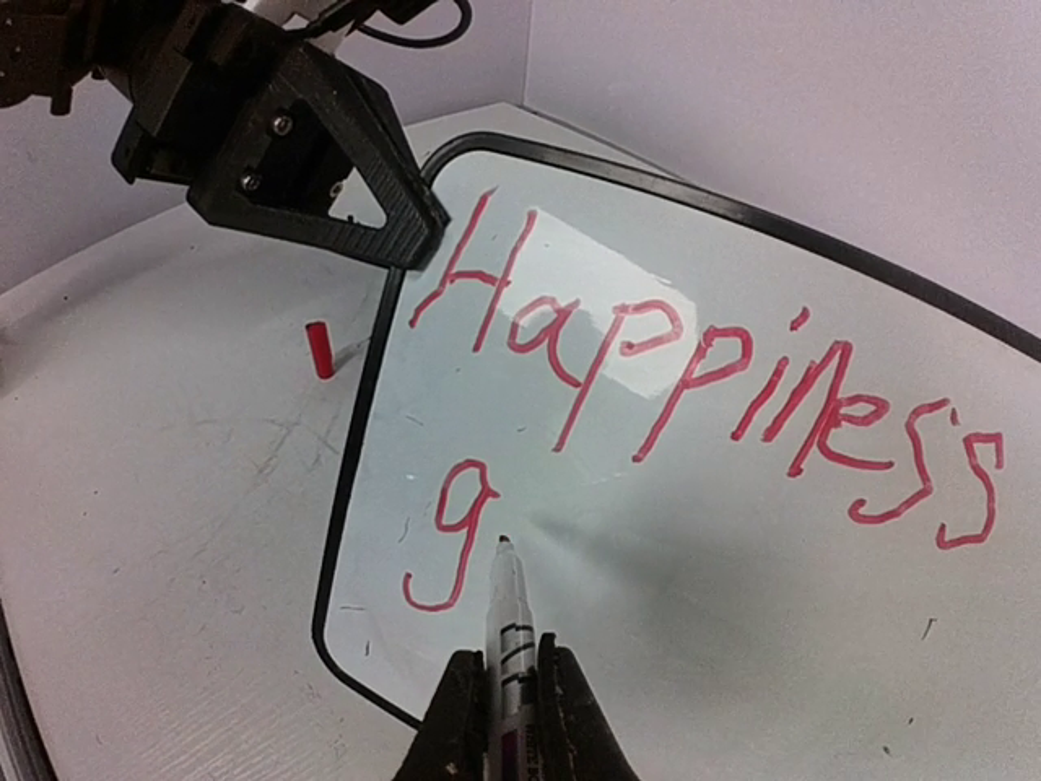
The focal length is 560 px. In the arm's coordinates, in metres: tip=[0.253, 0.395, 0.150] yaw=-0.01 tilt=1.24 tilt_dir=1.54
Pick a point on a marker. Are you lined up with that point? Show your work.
Marker: pixel (509, 612)
Spot straight below the gripper: (490, 763)
Gap right in the picture ≈ -0.002 m
Gap up in the picture ≈ 0.013 m
Picture right, in the arm's axes = (cos(yaw), sin(yaw)) = (cos(-0.01), sin(-0.01)) = (1.000, -0.010)
Picture up, in the arm's axes = (-sin(yaw), cos(yaw)) = (0.010, 1.000)
Move = gap right × picture right + gap up × picture up = -0.002 × (1.000, -0.010) + 0.013 × (0.010, 1.000) = (-0.002, 0.013) m
New position = tip + move = (0.253, 0.395) + (-0.002, 0.013) = (0.251, 0.408) m
Distance to move = √((-0.002)² + 0.013²) = 0.013 m
Lined up (within 0.02 m)? 0.013 < 0.02, so yes
